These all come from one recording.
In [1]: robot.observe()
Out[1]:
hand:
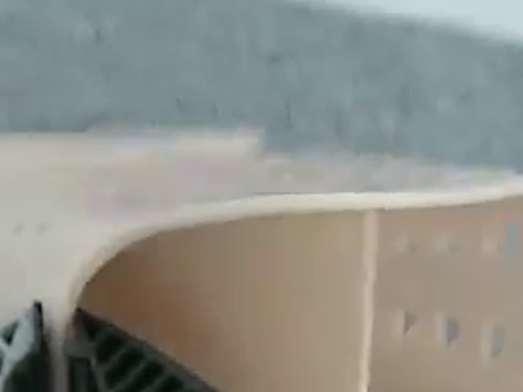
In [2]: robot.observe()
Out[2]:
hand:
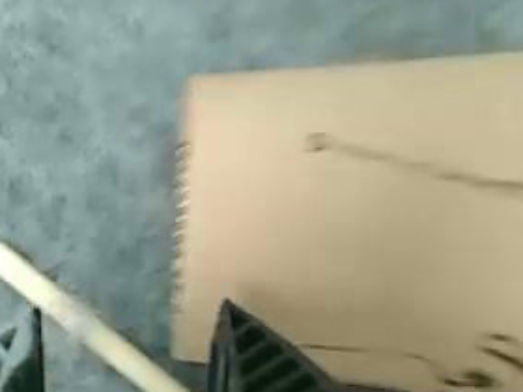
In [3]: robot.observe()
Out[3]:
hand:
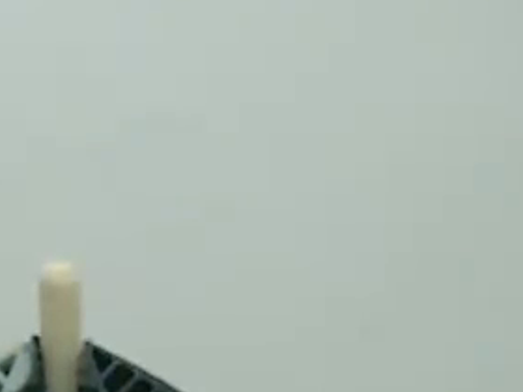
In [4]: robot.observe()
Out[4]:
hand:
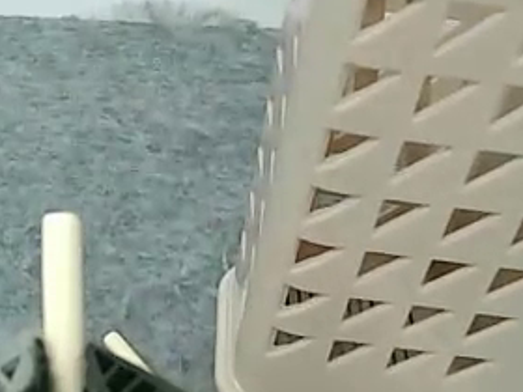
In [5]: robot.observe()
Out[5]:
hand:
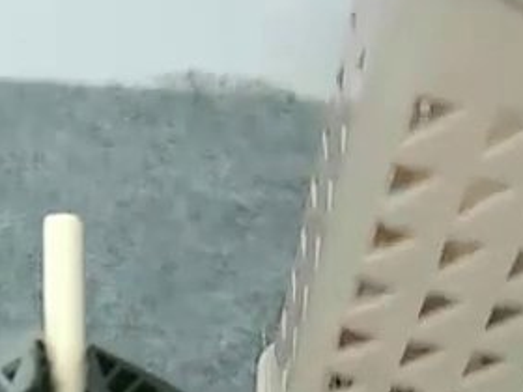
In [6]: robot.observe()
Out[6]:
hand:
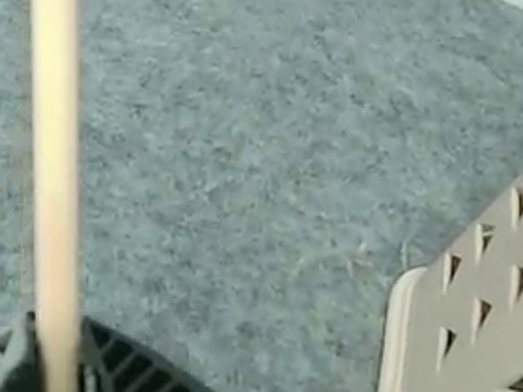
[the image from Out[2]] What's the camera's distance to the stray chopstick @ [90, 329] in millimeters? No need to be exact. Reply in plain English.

Estimated at 168 mm.

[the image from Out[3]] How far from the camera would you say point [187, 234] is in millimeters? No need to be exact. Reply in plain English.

Approximately 463 mm.

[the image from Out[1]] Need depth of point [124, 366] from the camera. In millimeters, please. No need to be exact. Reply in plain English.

The depth is 120 mm.

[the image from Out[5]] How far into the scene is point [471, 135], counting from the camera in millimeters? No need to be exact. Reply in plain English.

The depth is 176 mm.

